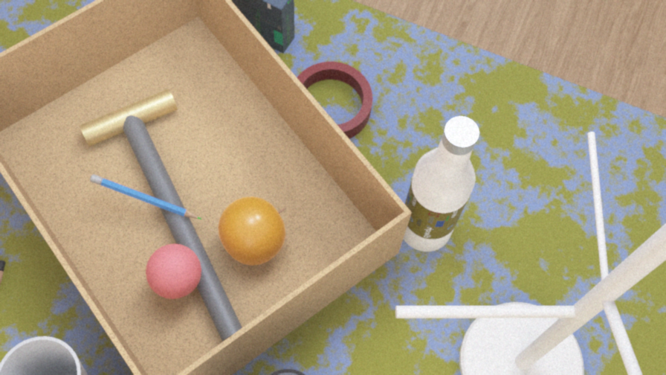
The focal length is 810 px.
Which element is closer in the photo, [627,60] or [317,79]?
[317,79]

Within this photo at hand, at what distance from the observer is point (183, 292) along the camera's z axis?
2.707 feet

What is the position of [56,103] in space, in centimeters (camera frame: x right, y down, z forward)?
(-32.9, -10.1, 96.4)

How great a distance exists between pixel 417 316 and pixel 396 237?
0.637 feet

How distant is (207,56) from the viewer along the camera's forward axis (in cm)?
99.7

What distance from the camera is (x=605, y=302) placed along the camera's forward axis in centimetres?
60.6

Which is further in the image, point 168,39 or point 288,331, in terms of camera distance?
point 168,39

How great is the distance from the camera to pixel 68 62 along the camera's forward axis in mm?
928

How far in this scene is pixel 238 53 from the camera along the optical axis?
0.965 meters

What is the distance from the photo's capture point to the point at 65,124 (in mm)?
953

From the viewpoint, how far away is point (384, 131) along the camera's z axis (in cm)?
96.7

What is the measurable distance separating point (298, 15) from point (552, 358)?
0.517 meters

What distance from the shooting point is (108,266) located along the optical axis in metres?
0.884

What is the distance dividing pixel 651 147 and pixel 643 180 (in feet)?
0.152

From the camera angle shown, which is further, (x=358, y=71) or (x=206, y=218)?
(x=358, y=71)

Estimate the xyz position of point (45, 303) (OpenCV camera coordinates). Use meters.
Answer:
(-0.309, 0.125, 0.868)

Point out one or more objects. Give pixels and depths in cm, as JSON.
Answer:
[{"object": "hammer", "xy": [166, 192], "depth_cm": 89.5}, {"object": "pencil", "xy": [142, 196], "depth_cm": 87.6}, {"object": "bottle", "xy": [441, 187], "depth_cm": 76.5}, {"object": "ball", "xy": [173, 271], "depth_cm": 81.2}]

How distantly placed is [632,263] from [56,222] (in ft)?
2.046
